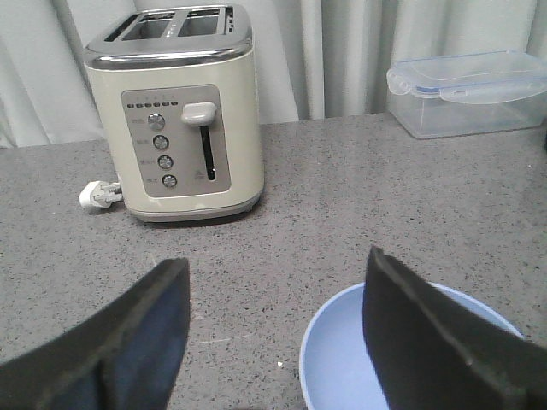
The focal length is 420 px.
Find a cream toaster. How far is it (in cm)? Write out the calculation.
Pixel: (172, 72)
Edge pixels: (101, 121), (256, 107)
Span in pixels = √((256 - 101)² + (121 - 107)²) = 156 px
Real span ≈ 14.1 cm
Distance = focal length × real span / span in pixels = 420 × 14.1 / 156 = 38.0 cm
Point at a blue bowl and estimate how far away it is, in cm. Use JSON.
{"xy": [338, 379], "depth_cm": 27.4}
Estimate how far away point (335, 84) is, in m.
0.670
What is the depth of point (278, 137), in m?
0.615
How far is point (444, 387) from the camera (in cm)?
7.5
